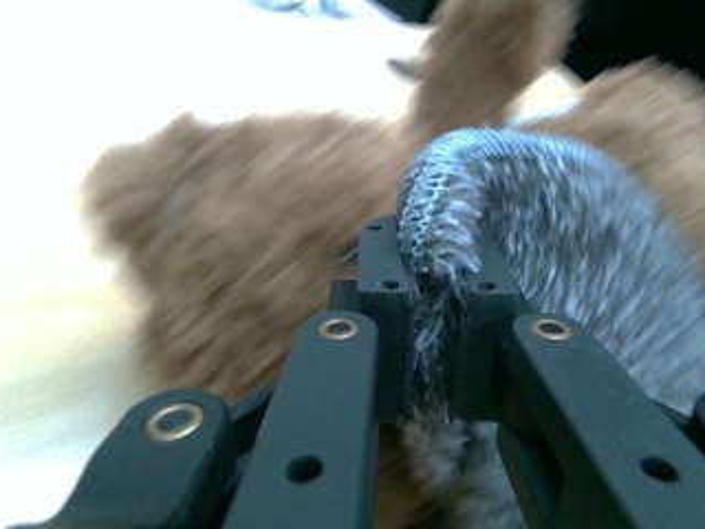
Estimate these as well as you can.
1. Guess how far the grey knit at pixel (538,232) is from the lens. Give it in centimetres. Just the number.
11.5
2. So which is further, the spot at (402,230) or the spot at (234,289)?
spot at (234,289)
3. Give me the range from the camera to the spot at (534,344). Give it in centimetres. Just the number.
7.0
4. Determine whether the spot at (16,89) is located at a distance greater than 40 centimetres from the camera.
Nope.
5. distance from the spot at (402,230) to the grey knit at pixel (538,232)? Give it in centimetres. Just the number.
3.9
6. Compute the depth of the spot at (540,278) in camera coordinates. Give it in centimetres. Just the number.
11.7
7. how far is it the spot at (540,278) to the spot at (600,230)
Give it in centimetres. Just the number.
2.0
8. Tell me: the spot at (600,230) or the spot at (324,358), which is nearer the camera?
spot at (324,358)
